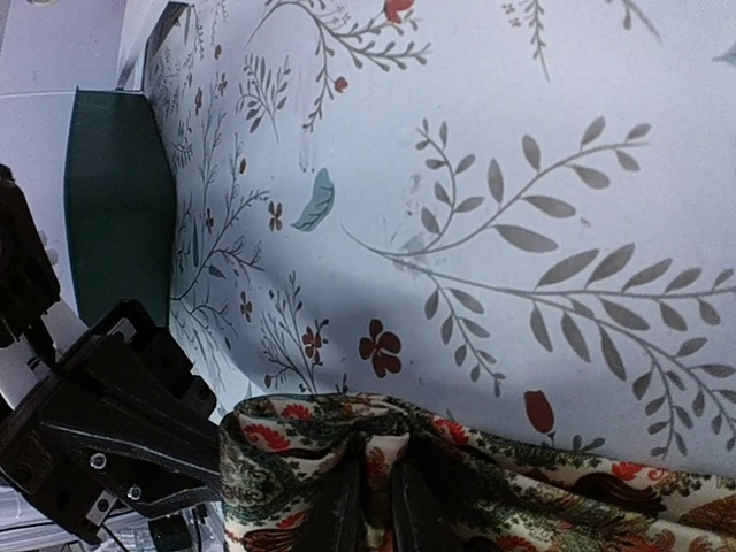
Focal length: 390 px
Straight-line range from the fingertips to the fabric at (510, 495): 3.7 centimeters.
